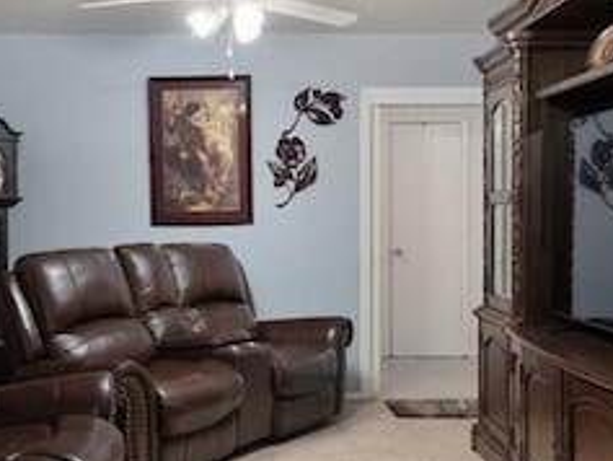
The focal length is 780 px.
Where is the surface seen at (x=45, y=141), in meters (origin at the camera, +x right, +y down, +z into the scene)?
(-1.75, -0.59, 5.05)

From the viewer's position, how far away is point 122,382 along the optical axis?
3.41m

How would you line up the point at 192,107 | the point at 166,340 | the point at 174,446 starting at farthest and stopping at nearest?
the point at 192,107 → the point at 166,340 → the point at 174,446

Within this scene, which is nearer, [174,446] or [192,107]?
[174,446]

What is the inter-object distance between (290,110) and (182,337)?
1744 millimetres

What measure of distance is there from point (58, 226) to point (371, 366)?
2304 mm

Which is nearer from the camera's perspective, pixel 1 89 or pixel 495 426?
pixel 495 426

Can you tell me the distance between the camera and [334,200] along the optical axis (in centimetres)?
530

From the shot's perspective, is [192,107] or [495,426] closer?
[495,426]

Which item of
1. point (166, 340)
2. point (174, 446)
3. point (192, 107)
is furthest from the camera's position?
point (192, 107)

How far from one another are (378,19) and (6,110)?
2.48 m

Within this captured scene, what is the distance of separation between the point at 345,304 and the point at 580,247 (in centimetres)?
225

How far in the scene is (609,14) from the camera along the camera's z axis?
3.22 metres

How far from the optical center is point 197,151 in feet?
17.0

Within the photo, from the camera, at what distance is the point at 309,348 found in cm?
464

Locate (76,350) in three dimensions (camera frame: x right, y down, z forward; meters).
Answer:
(-1.14, 0.59, 3.78)

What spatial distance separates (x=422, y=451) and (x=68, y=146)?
9.55ft

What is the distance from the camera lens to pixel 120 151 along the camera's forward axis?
5120 millimetres

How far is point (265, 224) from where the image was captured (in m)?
5.27

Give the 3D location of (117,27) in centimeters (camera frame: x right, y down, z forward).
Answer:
(-121, -129, 486)

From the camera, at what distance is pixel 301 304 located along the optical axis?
5.35m

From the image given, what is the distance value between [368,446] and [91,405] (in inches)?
70.8

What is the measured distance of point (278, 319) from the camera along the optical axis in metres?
5.09
